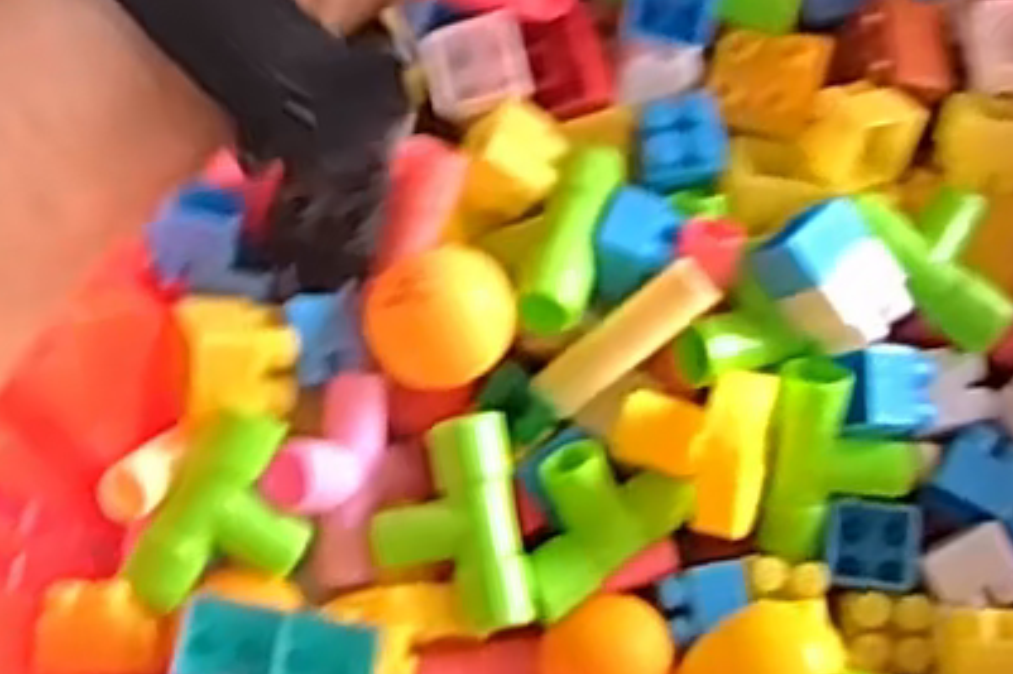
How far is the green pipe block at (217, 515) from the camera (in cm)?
42.8
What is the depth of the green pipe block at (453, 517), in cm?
43.6
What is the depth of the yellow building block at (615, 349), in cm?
45.3
